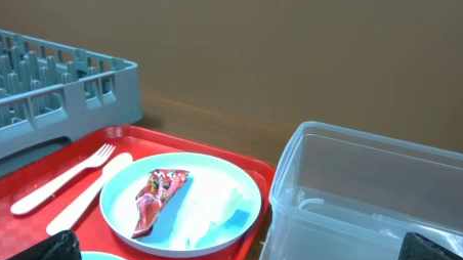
Teleop check — nudging the hand 20 in forward, would it still be short of the plate at (214, 172)? nope
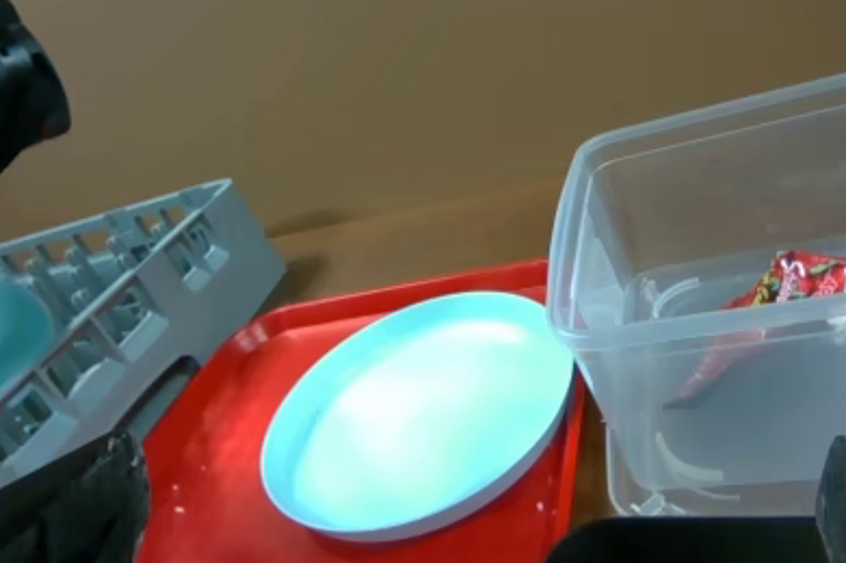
Teleop check — nudging the hand 20 in forward, would it still be short of the plate at (418, 416)? nope
